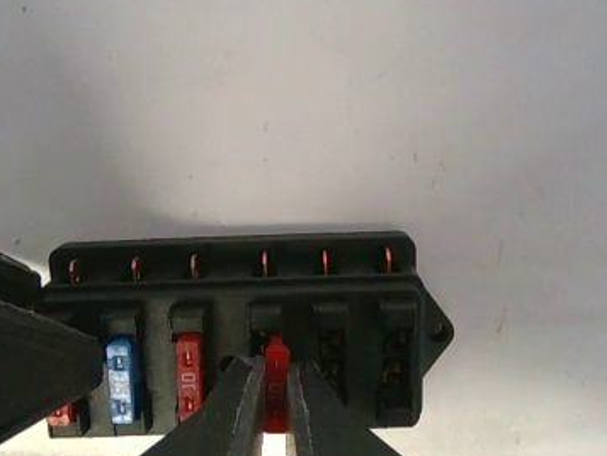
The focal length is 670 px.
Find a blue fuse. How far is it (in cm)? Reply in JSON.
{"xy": [121, 361], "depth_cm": 14.9}
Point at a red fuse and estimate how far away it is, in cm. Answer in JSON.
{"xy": [276, 358], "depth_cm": 14.2}
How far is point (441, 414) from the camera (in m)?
0.191
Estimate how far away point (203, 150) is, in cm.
17.2
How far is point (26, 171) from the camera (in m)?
0.173
